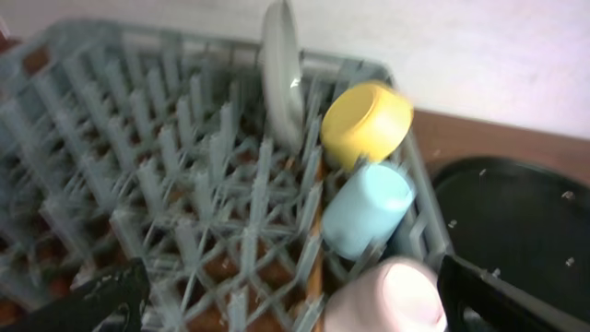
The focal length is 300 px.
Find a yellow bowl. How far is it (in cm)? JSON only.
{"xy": [370, 115], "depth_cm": 33.9}
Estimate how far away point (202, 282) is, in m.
0.284
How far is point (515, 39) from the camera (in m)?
0.484
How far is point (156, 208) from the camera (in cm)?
31.3
